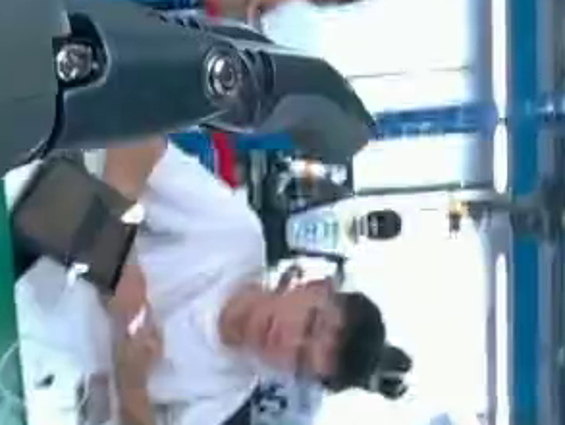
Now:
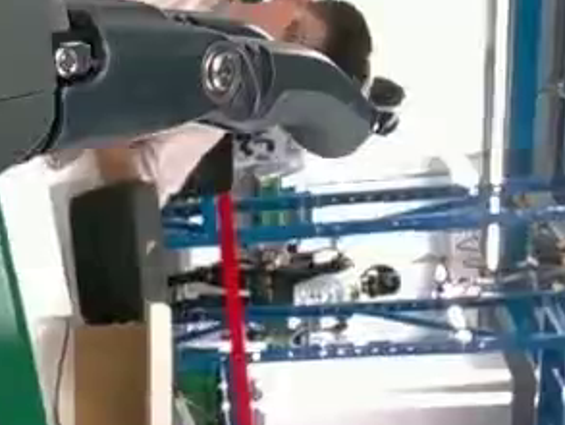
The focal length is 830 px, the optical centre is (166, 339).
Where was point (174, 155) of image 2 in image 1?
[195, 420]
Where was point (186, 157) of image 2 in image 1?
[206, 422]
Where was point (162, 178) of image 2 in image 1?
out of view
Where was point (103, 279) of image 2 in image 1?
out of view
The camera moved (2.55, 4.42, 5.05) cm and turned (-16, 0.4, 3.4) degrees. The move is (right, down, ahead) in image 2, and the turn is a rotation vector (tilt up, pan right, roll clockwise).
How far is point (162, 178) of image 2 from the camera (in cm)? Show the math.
Same point in image 1: out of view, so can't triangulate
Depth by eye ≈ 144.0 cm
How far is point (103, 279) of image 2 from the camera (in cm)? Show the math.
Same point in image 1: out of view, so can't triangulate
Depth by eye ≈ 122.7 cm
